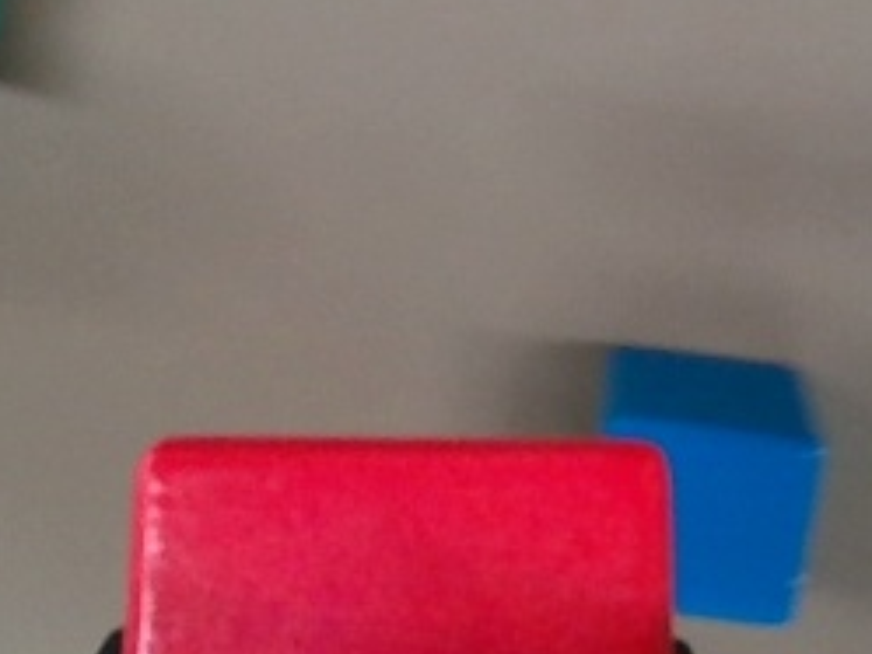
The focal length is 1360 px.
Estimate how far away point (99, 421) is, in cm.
37.1
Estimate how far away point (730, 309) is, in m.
0.345
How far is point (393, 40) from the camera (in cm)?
33.5
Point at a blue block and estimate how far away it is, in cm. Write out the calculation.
Pixel: (730, 421)
Endpoints: (690, 615), (722, 358)
Size in pixels = √((722 - 690)² + (615 - 358)²) = 259 px
True size ≈ 6.3 cm
Distance from the camera = focal length × true size / size in pixels = 1360 × 6.3 / 259 = 33.1 cm
